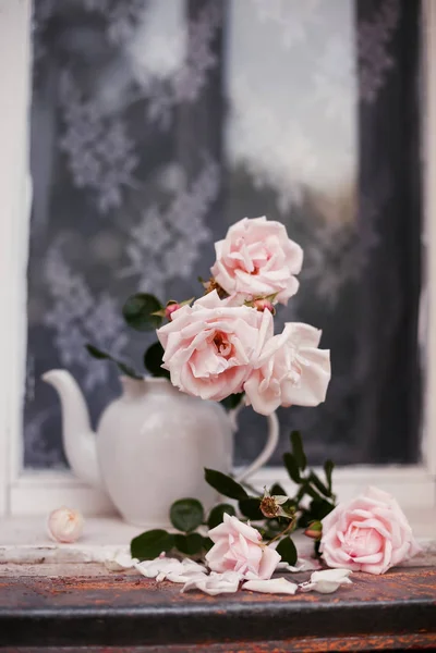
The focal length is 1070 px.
<question>Identify whichever of the pink rose seen at (213, 346) and the teapot spout seen at (76, 428) lies farther from the camera.</question>
<answer>teapot spout</answer>
<question>Measure how far the teapot spout seen at (76, 428) and the pink rose seen at (213, 346) are from each other. Answer in cm.</question>
<answer>23.8</answer>
<question>Order pixel (138, 231) and pixel (240, 255) by distance to the camera: which is closest?</question>
<answer>pixel (240, 255)</answer>
<question>From where this photo was taken, how far away is the teapot handle seen at (267, 445)? Answer in cm.</question>
<answer>92.5</answer>
<question>What depth does the camera see pixel (303, 161) at? Answer in cm.</question>
<answer>107.0</answer>
<question>What's the distance from my viewpoint to pixel (74, 163)? Answer in cm.</question>
<answer>103.9</answer>
